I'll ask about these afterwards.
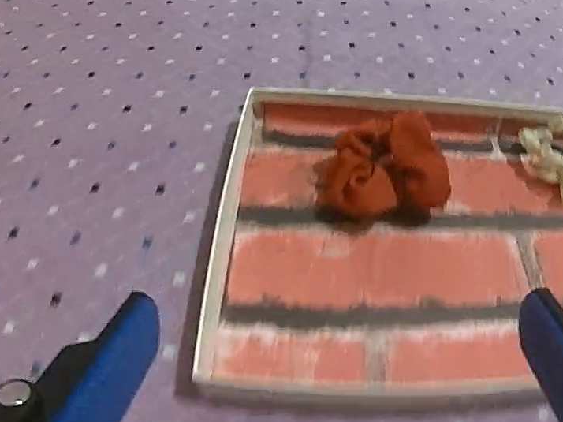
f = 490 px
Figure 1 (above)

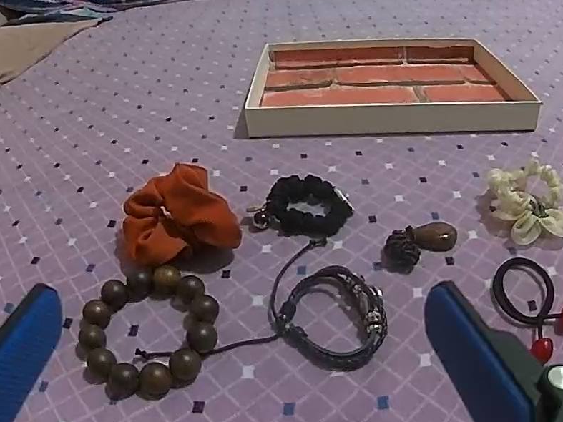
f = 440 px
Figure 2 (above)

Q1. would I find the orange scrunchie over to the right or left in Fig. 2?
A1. left

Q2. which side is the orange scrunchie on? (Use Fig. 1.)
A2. right

